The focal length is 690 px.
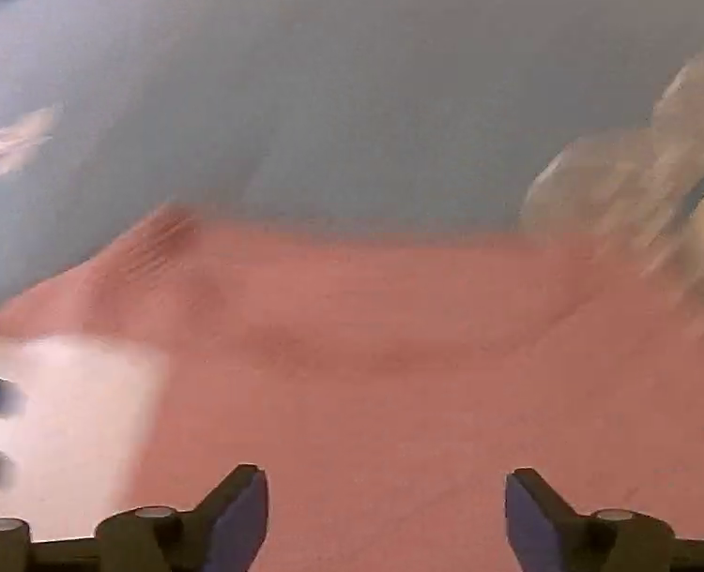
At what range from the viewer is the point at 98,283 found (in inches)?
13.54

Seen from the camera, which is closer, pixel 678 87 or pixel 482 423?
pixel 482 423

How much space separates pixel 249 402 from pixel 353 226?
90 millimetres

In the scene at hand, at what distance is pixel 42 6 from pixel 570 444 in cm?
78.5

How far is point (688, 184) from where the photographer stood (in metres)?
0.243

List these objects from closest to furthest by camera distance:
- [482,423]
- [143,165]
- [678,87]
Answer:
[482,423], [678,87], [143,165]

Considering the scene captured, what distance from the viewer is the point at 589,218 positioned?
0.254 m

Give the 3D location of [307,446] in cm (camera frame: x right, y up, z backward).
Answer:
(-1.6, -5.7, -24.4)

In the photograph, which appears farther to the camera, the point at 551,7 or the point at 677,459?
the point at 551,7

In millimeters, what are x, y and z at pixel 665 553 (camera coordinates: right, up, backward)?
(40, -34, -78)

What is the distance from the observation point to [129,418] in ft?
0.954

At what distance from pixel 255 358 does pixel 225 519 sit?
0.571ft

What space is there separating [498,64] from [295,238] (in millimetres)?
131

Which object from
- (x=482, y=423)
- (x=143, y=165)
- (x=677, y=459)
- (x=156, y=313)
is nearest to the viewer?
(x=677, y=459)

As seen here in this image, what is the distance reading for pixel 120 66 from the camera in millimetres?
513

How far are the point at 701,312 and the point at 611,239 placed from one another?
1.95 inches

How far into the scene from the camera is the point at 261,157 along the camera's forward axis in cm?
35.9

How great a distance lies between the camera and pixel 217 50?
0.450 metres

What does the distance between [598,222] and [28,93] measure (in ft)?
1.763

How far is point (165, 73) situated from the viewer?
18.32 inches

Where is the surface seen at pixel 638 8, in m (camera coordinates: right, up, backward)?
(0.139, 0.139, -0.305)

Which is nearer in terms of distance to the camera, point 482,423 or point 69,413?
point 482,423

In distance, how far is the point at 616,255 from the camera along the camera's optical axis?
0.234 m
